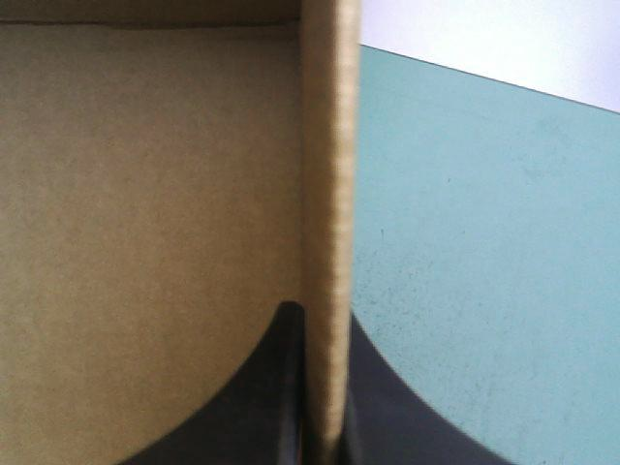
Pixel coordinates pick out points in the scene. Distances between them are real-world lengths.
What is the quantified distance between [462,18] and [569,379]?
41.1cm

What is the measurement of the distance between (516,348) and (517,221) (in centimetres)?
12.1

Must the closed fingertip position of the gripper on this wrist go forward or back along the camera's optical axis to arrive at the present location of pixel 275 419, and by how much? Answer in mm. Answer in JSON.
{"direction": "back", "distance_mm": 52}

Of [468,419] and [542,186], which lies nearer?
[468,419]

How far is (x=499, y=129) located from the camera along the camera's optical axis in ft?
1.666

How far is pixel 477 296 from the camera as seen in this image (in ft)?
1.408

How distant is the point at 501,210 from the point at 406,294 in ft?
0.425

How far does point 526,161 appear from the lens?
490 millimetres

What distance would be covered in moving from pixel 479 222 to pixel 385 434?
0.424 metres

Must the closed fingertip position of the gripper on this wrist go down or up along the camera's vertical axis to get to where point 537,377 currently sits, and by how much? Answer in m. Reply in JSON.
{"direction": "down", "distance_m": 0.106}

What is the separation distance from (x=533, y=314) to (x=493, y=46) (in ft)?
1.022

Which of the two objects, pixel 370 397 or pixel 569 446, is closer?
pixel 370 397

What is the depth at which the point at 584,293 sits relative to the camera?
429mm

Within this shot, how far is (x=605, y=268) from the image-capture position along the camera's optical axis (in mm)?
438

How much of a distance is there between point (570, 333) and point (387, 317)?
0.155m

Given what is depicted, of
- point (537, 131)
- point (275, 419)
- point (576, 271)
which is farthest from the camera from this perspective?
point (537, 131)

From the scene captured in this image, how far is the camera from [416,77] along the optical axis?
1.776 ft

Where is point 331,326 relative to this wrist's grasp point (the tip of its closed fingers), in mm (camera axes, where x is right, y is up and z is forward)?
(2, 13, -45)

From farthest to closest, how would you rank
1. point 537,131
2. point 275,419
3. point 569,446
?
point 537,131
point 569,446
point 275,419

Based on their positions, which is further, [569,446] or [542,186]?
[542,186]

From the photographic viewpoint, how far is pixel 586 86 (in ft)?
1.738

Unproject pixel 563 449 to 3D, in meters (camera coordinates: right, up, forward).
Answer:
(0.198, -0.186, 0.375)

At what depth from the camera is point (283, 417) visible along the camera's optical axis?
0.071 metres

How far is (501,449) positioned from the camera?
1.233 ft

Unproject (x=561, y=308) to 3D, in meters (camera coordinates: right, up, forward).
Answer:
(0.221, -0.086, 0.423)

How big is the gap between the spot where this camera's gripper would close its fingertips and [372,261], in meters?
0.329

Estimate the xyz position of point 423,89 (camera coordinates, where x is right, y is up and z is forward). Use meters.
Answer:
(0.128, 0.134, 0.534)
